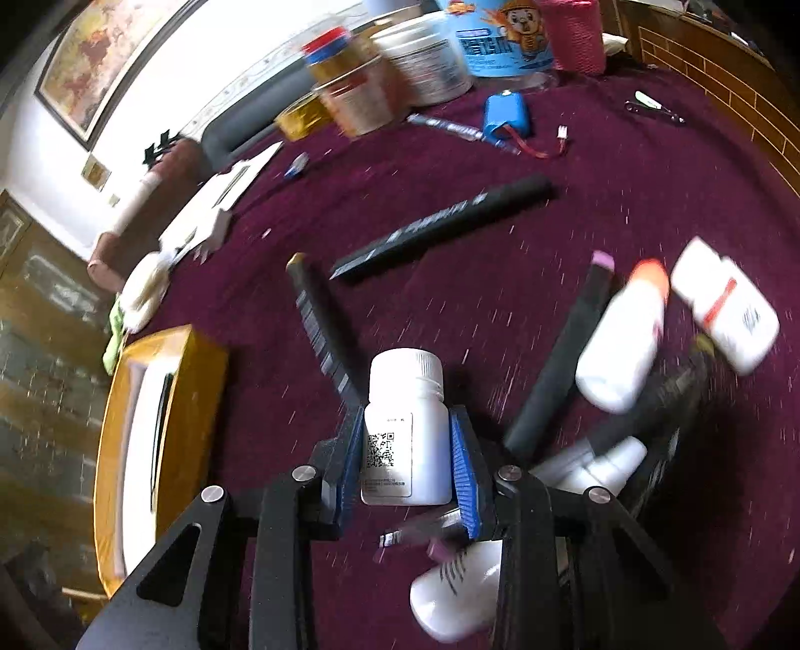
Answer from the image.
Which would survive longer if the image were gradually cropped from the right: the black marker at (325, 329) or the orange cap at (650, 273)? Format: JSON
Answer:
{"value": "the black marker"}
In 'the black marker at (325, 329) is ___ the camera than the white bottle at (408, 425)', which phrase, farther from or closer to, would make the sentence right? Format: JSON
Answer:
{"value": "farther from"}
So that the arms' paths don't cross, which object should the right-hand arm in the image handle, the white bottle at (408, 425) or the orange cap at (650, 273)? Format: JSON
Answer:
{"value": "the orange cap"}
